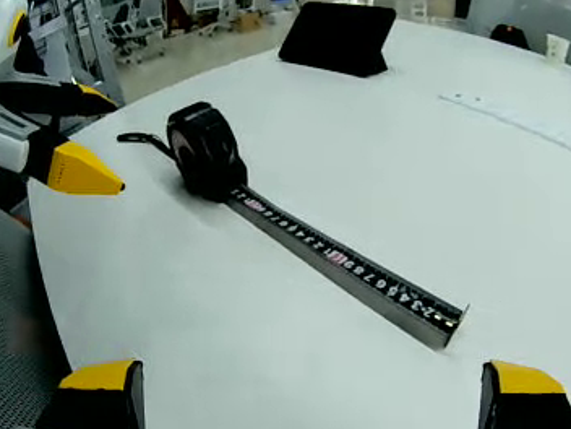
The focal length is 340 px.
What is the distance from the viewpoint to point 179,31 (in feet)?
13.87

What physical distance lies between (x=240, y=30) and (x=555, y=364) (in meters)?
4.47

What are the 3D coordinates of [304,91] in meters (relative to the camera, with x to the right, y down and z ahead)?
(0.028, -0.193, 0.517)

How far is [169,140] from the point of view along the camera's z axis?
339mm

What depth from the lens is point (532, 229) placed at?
25.7 centimetres

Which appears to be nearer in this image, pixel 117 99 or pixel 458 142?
pixel 458 142

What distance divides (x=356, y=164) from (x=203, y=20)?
475.3 centimetres

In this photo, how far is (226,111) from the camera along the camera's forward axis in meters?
0.49

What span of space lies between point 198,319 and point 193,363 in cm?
3.5

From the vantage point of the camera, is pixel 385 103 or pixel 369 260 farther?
pixel 385 103

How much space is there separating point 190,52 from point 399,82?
3474mm

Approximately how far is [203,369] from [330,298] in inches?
3.97

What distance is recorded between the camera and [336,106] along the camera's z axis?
1.538ft

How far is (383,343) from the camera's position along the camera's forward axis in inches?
8.12

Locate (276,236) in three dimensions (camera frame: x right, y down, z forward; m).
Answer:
(-0.008, 0.018, 0.286)

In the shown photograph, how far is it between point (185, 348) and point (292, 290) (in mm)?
88

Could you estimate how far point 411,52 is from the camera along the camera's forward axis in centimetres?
65.9

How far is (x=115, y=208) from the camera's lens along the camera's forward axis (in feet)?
1.14

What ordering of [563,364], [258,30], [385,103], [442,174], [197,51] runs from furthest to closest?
[258,30]
[197,51]
[385,103]
[442,174]
[563,364]

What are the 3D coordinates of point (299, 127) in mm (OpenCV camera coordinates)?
(17, -110, 428)

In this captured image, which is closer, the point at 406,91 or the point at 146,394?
the point at 146,394

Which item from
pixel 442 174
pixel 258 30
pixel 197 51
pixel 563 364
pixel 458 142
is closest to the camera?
pixel 563 364

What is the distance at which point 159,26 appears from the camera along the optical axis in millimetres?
3847
